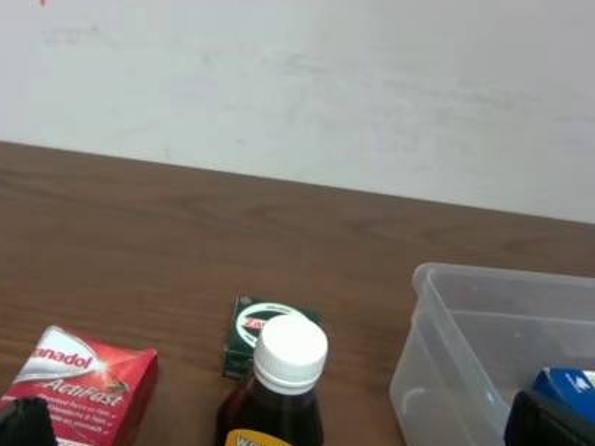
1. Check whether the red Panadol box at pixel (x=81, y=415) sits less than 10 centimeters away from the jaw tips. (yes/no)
No
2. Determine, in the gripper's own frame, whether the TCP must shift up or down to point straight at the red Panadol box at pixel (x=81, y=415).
Down
